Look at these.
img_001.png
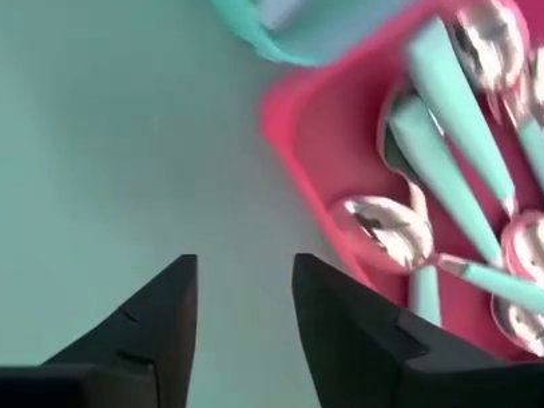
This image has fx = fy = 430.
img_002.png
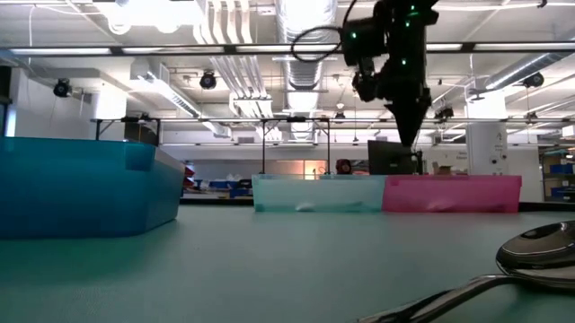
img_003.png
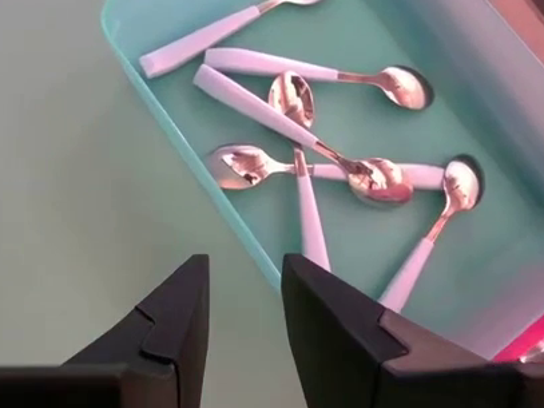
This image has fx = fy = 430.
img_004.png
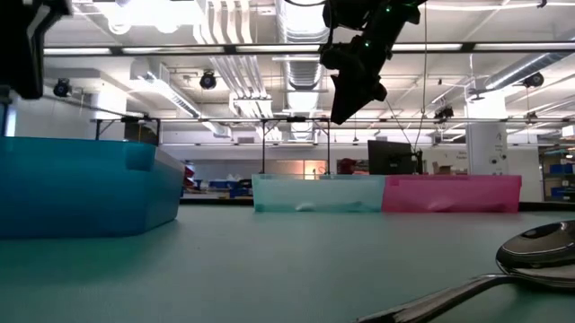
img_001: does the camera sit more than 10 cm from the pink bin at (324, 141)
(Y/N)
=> Y
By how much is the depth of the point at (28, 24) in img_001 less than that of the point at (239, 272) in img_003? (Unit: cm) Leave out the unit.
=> 9.2
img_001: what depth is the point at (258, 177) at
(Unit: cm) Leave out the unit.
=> 22.4
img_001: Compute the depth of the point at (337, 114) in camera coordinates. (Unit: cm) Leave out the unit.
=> 22.6
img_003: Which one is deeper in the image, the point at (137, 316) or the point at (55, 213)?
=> point at (55, 213)
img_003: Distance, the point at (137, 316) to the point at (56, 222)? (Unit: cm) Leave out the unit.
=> 21.1
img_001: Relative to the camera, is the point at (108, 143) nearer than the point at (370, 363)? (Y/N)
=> N
